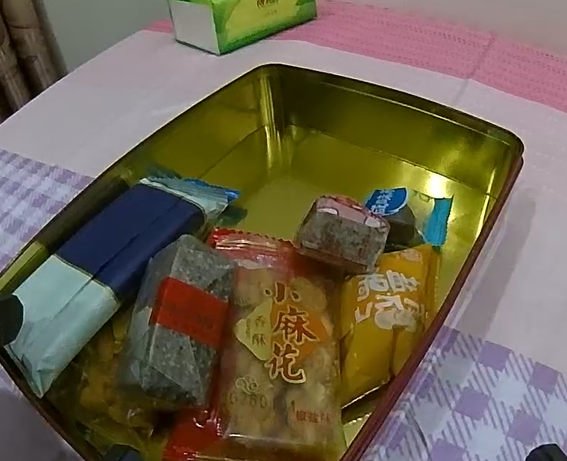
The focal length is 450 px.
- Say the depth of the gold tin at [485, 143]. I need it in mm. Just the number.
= 229
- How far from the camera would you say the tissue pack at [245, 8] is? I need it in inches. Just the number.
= 16.4
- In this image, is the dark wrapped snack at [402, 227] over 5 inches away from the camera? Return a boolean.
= True
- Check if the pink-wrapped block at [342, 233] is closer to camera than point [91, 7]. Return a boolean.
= True
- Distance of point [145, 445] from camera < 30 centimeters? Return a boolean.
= True
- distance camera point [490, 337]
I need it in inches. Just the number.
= 7.4
